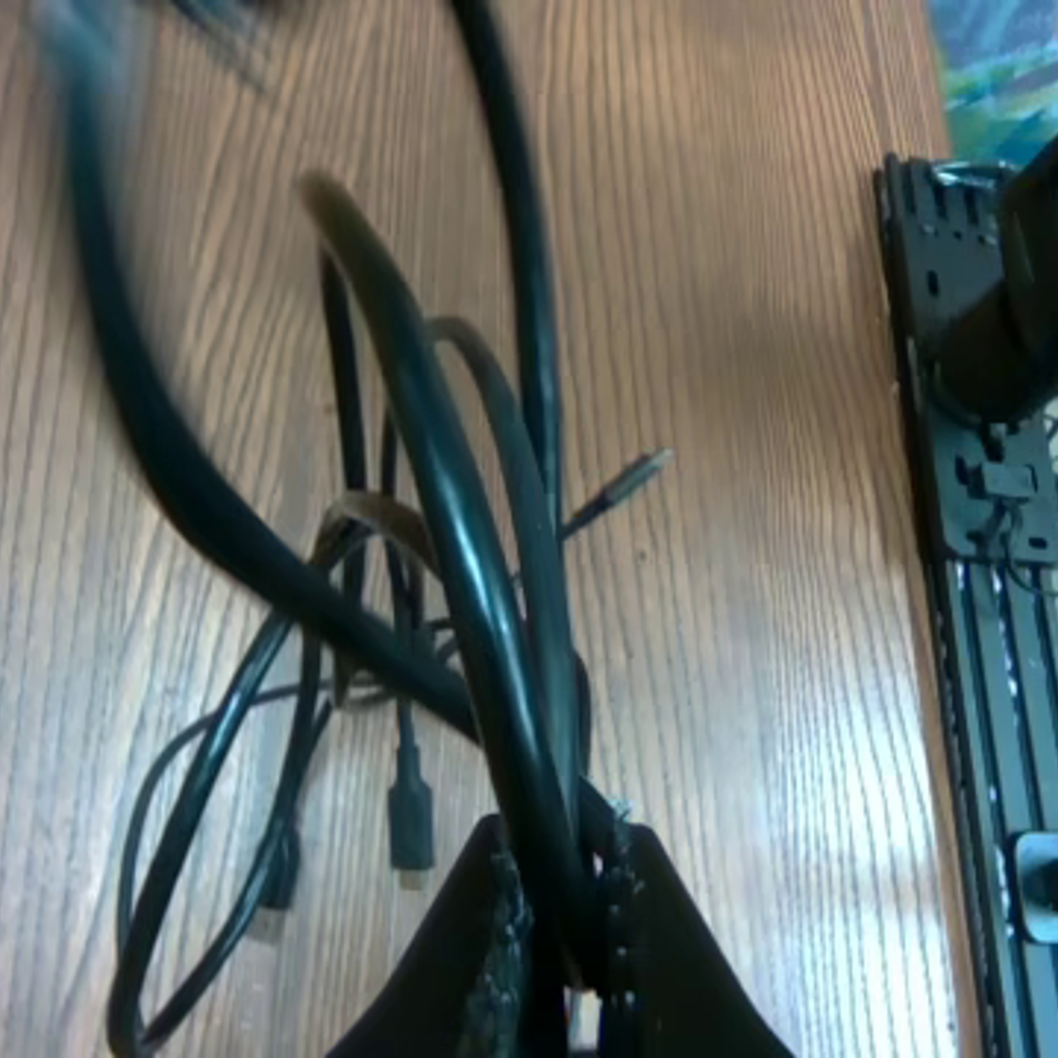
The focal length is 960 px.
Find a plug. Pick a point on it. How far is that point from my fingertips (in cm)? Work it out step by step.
Where the fingertips would meet: at (575, 868), depth: about 9.5 cm
Plug: at (409, 797), depth: about 38.7 cm
Ahead = object depth - fingertip depth = 38.7 - 9.5 = 29.2 cm
Right of the fingertips: about -7.0 cm
Down from the fingertips: about 7.5 cm
Straight-line distance = sqrt(ahead^2 + right^2 + down^2) = sqrt(29.2^2 + (-7.0)^2 + 7.5^2) = 30.9 cm
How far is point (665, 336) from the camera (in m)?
0.49
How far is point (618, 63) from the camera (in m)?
0.55
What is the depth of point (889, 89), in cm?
60.0
